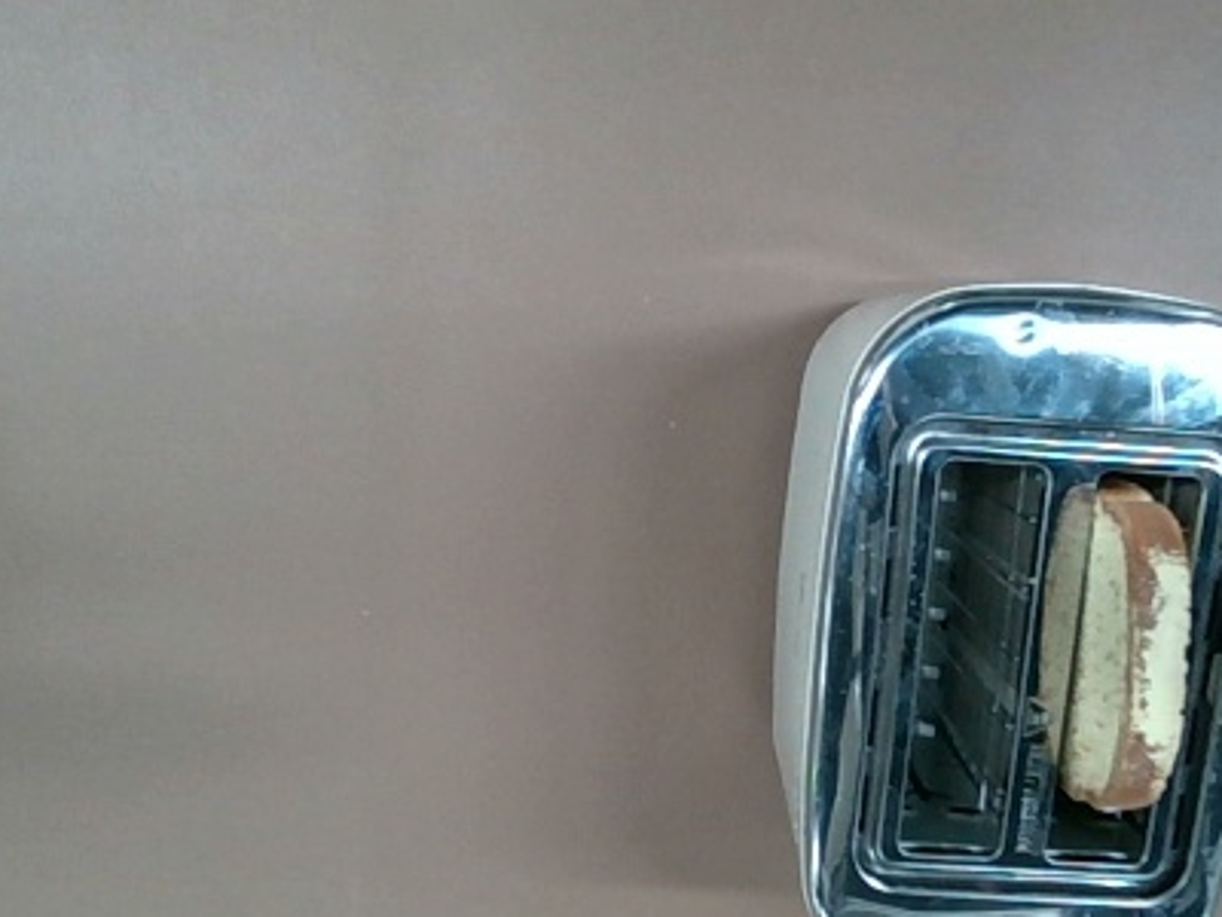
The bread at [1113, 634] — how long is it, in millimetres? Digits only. 105
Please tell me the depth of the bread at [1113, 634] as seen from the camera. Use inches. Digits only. 14.4
